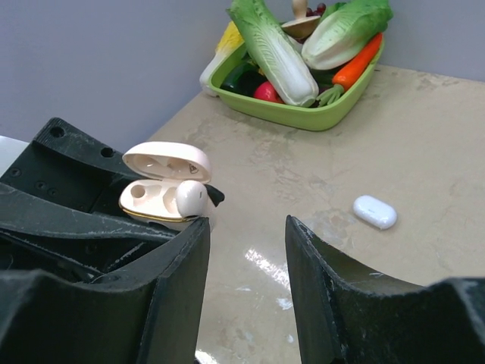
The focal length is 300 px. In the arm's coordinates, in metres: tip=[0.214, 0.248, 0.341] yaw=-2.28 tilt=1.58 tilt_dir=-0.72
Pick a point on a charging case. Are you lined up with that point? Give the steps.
Charging case: at (170, 163)
Spot straight below the gripper: (323, 355)
Error right in the image ≈ -0.034 m
Error up in the image ≈ 0.029 m
Image right, in the arm's axes = (cos(yaw), sin(yaw)) = (cos(-2.28), sin(-2.28)) = (-0.651, -0.759)
Image up, in the arm's axes = (-sin(yaw), cos(yaw)) = (0.759, -0.651)
Move = error right · image right + error up · image up = -0.034 · (-0.651, -0.759) + 0.029 · (0.759, -0.651) = (0.044, 0.007) m
New position = tip + move = (0.214, 0.248) + (0.044, 0.007) = (0.258, 0.255) m
Length of the move = √(0.044² + 0.007²) = 0.045 m
Lined up (within 0.02 m)? 0.045 ≥ 0.02, so no
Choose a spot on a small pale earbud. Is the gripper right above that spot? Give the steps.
Small pale earbud: at (191, 195)
Spot straight below the gripper: (323, 355)
Error right in the image ≈ -0.020 m
Error up in the image ≈ 0.005 m
Image right, in the arm's axes = (cos(yaw), sin(yaw)) = (cos(-2.28), sin(-2.28)) = (-0.651, -0.759)
Image up, in the arm's axes = (-sin(yaw), cos(yaw)) = (0.759, -0.651)
Move = error right · image right + error up · image up = -0.020 · (-0.651, -0.759) + 0.005 · (0.759, -0.651) = (0.017, 0.012) m
New position = tip + move = (0.214, 0.248) + (0.017, 0.012) = (0.231, 0.260) m
Length of the move = √(0.017² + 0.012²) = 0.021 m
Lined up (within 0.02 m)? 0.021 ≥ 0.02, so no
